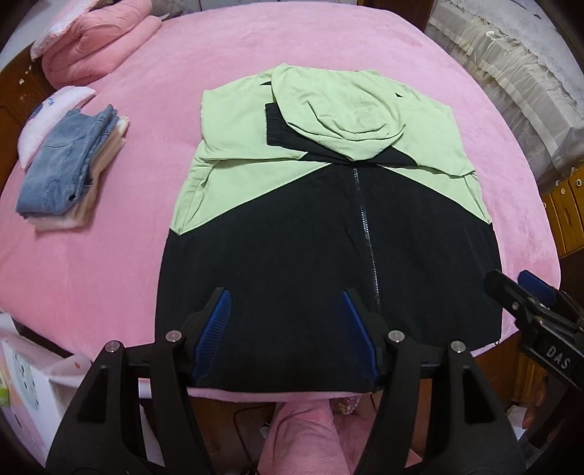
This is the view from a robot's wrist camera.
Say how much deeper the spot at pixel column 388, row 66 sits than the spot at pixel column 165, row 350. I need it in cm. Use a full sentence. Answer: Taking the spot at pixel column 165, row 350 as the reference, the spot at pixel column 388, row 66 is farther away by 39.6 centimetres.
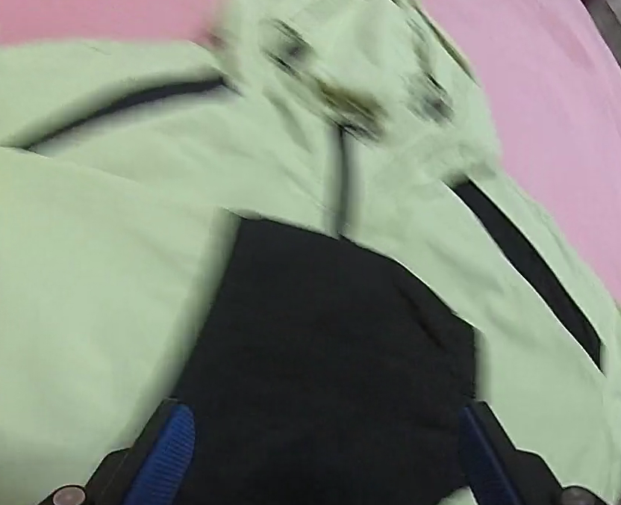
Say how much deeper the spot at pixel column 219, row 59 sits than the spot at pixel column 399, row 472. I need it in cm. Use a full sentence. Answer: Taking the spot at pixel column 399, row 472 as the reference, the spot at pixel column 219, row 59 is farther away by 9.2 centimetres.
